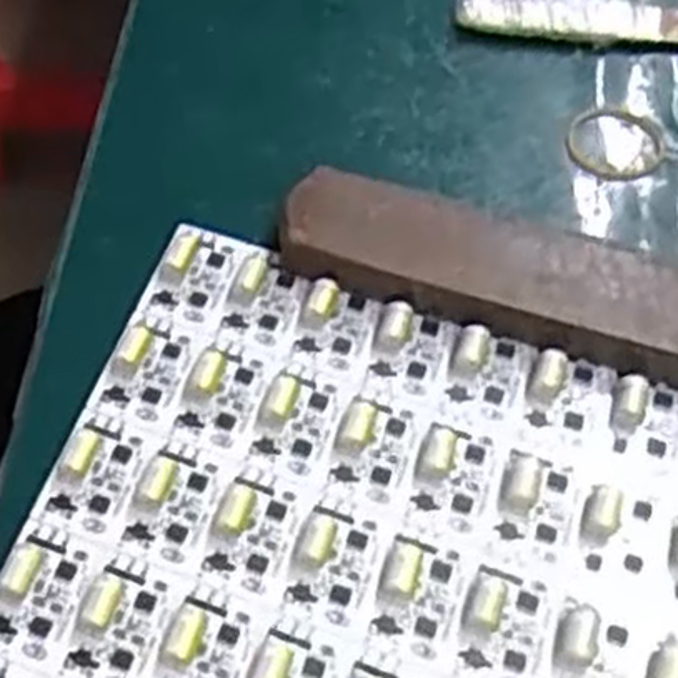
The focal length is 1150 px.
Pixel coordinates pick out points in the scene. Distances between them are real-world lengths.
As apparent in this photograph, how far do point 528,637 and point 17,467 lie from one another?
0.459ft

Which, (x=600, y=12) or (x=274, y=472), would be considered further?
(x=600, y=12)

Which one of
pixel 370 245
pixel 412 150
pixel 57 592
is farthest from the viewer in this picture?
pixel 412 150

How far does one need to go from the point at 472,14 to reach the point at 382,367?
13.8cm

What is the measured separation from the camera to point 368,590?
0.299 meters

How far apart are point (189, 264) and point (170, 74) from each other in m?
0.082

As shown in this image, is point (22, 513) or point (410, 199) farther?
point (410, 199)

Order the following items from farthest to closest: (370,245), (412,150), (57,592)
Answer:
(412,150) > (370,245) > (57,592)

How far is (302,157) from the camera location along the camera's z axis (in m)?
0.372

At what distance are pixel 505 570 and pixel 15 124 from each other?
3.047 feet

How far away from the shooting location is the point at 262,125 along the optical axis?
1.250 feet

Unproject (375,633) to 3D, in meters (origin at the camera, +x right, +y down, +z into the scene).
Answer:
(0.009, 0.073, 0.295)

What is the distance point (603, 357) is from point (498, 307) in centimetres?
3.2

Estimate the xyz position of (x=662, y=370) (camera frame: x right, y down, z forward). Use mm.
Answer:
(89, 8, 334)

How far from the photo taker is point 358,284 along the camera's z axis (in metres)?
0.338

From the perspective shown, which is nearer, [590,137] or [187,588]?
[187,588]

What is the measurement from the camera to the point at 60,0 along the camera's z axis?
1210 mm

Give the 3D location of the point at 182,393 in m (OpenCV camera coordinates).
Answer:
(-0.044, 0.015, 0.324)

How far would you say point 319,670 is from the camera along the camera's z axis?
0.289m

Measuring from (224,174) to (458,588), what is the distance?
15.2 centimetres

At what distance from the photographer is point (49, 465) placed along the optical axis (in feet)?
1.015

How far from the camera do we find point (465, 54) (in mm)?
399

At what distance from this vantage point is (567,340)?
1.094 feet
